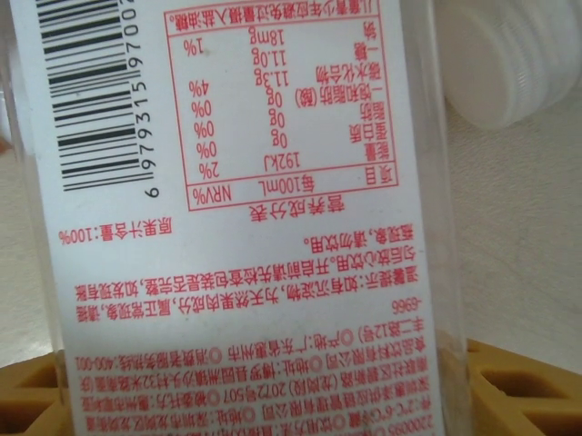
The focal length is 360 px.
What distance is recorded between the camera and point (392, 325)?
0.051 metres

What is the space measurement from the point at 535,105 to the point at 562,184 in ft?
0.139

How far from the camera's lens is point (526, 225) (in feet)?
0.402

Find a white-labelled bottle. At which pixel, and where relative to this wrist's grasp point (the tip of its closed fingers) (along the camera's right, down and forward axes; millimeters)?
[255,182], offset (-5, -39, -44)

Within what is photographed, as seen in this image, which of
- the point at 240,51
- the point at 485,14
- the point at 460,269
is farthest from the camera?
the point at 460,269

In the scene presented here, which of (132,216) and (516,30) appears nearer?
(132,216)

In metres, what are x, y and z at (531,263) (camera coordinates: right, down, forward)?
(0.084, 0.017, 0.123)

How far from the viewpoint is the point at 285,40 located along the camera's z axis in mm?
49

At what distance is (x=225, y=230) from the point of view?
50 mm

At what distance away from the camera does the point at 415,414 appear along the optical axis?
5.1cm

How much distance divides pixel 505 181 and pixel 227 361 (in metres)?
0.114

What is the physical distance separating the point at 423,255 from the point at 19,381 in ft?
0.235

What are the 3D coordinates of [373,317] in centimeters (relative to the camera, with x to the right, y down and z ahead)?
(1.2, 1.4, 5.1)

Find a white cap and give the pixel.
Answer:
[509, 54]

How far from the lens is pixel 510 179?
122 mm

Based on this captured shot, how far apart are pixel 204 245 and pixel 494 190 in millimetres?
110

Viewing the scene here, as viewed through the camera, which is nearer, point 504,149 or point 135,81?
point 135,81

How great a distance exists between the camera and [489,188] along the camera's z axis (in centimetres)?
12.2

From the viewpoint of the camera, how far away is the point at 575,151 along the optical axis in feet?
0.403
